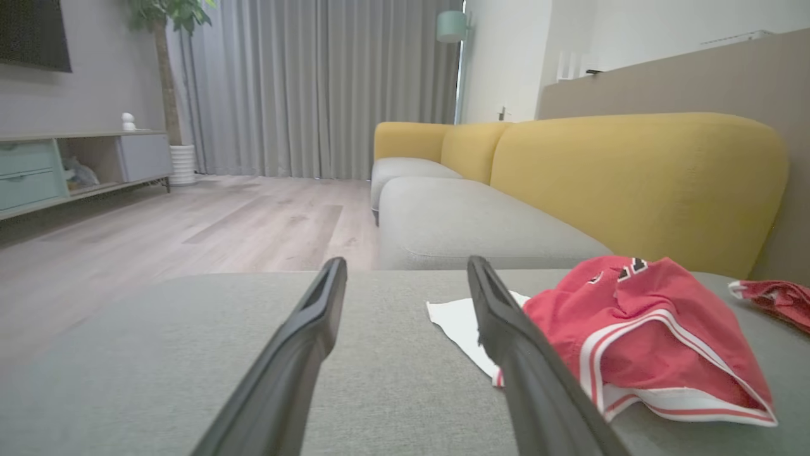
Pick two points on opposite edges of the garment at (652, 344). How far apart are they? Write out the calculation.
True size ≈ 16.3 cm
Opposite edges: (589, 260), (710, 420)
Apparent size = √((710 - 589)² + (420 - 260)²) = 201 px
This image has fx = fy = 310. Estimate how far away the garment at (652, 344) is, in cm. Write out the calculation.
Distance from the camera = focal length · true size / apparent size = 310 · 16.3 / 201 = 25.1 cm
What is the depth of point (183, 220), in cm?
187.1
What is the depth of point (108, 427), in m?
0.211
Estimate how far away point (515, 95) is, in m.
2.086
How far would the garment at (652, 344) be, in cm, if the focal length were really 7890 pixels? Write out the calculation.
Distance from the camera = focal length · true size / apparent size = 7890 · 16.3 / 201 = 639.8 cm
